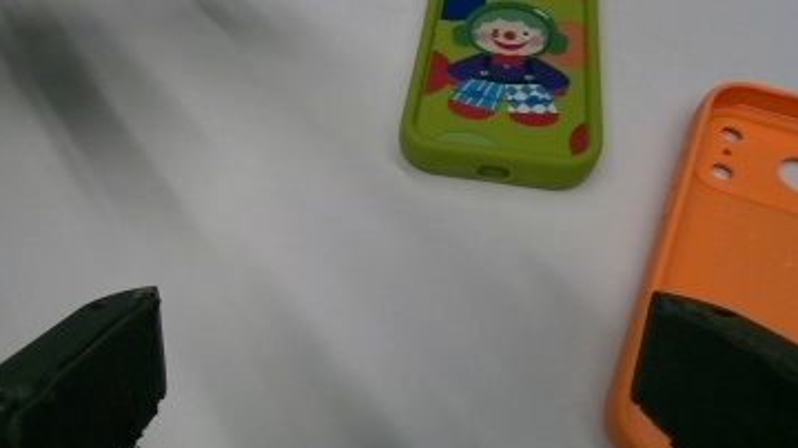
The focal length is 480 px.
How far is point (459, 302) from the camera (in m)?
0.163
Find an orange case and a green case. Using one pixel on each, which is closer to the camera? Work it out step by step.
Orange case: pixel (737, 251), depth: about 16.2 cm
Green case: pixel (502, 118), depth: about 18.6 cm
Compare the depths: 16.2 < 18.6
Closer: orange case
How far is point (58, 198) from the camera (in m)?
0.200
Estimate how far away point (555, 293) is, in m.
0.161
